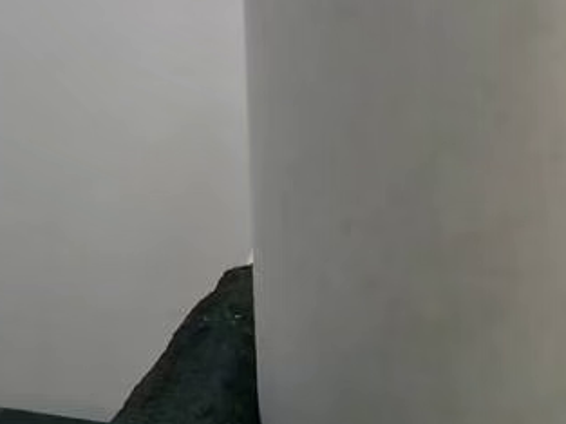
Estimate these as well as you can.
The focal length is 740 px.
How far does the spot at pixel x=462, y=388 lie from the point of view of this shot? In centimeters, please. 5.6
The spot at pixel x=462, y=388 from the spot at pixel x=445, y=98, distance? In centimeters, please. 2.2
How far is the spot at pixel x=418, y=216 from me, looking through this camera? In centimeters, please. 5.4
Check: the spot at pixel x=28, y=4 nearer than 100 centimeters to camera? Yes.
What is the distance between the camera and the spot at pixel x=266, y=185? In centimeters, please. 6.3
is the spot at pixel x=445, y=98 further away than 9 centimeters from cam No.
